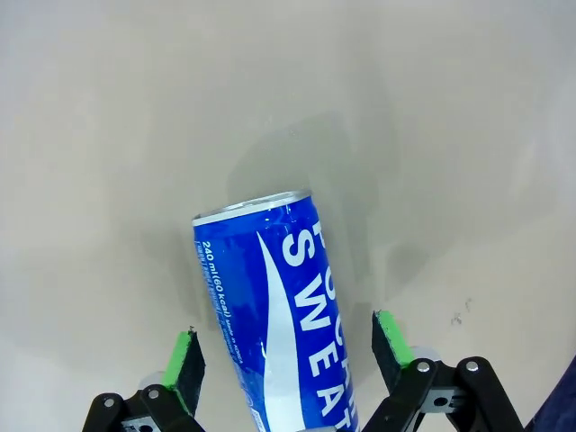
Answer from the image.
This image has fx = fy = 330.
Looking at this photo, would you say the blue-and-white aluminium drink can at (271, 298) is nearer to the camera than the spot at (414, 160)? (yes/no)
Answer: yes
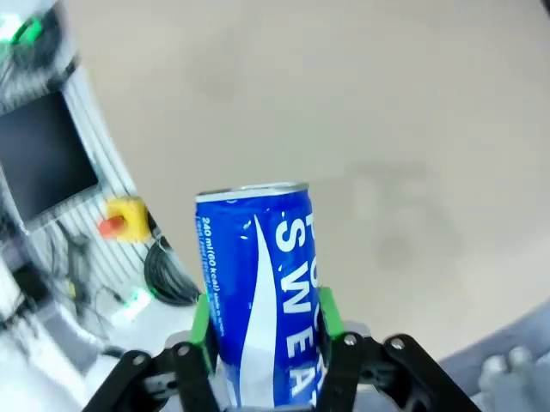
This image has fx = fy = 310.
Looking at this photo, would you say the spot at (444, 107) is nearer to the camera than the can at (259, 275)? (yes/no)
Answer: no
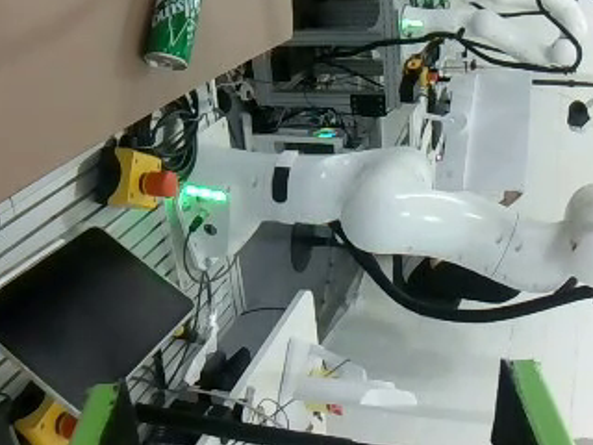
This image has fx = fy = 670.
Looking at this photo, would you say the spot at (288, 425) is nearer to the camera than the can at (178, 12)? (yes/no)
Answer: no
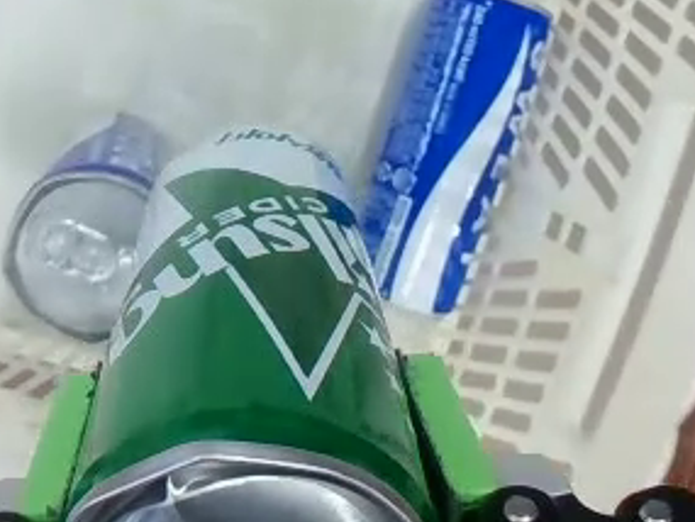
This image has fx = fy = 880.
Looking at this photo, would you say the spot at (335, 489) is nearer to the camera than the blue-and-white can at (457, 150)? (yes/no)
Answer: yes
